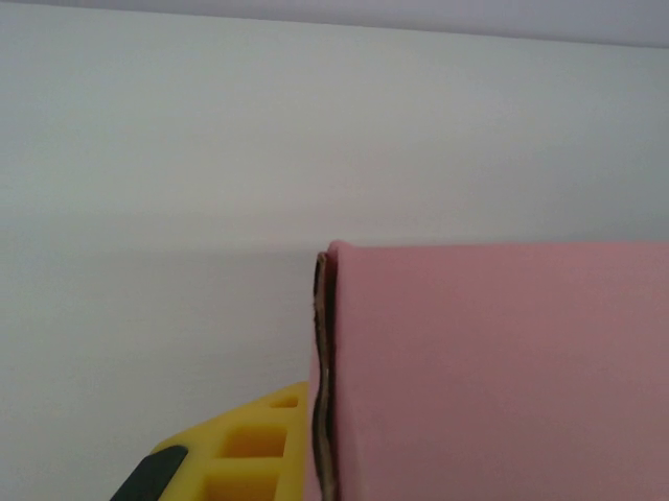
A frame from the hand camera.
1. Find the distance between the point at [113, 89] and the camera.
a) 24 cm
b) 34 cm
b
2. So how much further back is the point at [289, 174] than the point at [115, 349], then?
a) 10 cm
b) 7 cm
a
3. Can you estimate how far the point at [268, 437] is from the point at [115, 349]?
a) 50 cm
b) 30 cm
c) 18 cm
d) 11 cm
c
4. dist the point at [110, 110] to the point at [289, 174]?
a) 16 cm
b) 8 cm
a
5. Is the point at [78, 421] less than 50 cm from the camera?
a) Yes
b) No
a
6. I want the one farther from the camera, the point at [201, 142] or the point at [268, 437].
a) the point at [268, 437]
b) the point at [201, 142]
b
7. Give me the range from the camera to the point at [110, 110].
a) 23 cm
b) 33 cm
b
